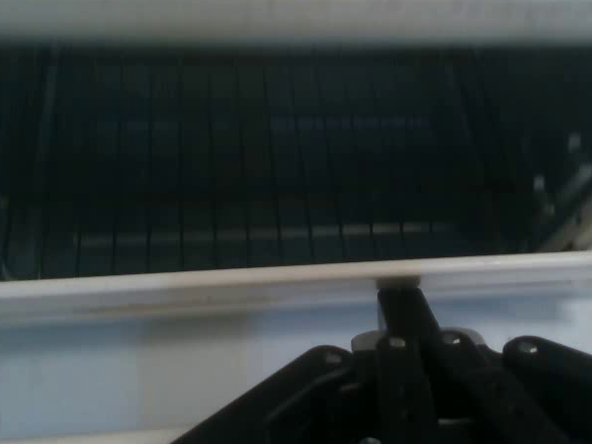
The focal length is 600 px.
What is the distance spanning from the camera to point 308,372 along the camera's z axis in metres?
0.125

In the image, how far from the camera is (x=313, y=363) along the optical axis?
5.06 inches

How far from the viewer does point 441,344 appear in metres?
0.134

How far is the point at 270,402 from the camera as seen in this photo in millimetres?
115

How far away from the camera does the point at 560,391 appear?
0.126 m

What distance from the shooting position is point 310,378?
0.402 ft
